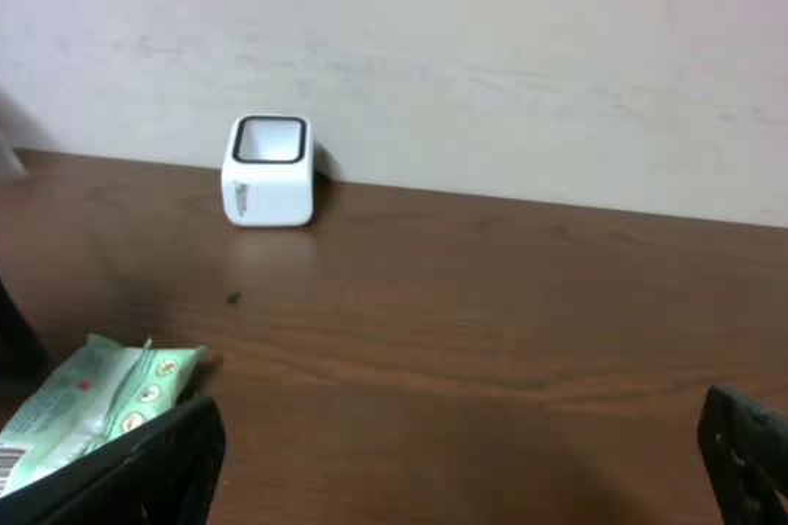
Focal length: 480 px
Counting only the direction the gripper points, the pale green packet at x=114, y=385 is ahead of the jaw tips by 142 mm.
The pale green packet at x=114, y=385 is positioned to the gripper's left.
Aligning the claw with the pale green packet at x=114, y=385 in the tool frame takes 195 mm left and 106 mm down.
